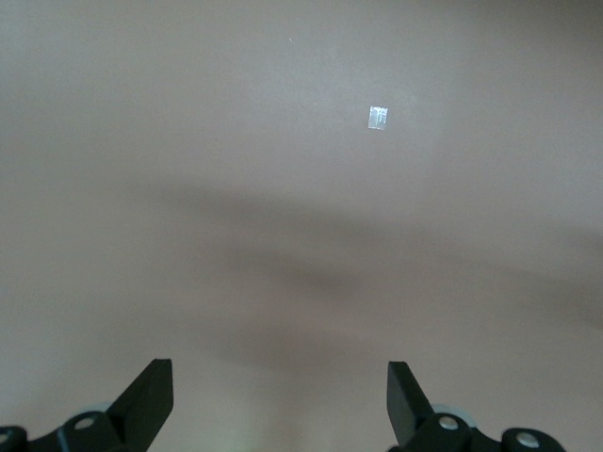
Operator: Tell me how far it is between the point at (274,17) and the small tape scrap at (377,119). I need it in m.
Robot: 0.195 m
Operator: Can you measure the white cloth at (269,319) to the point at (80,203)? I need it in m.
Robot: I can't spot any white cloth.
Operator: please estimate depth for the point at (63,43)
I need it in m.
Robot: 0.504 m
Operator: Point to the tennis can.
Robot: I can't spot any tennis can.
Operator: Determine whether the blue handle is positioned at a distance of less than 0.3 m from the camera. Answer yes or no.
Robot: There isn't a blue handle in this view.
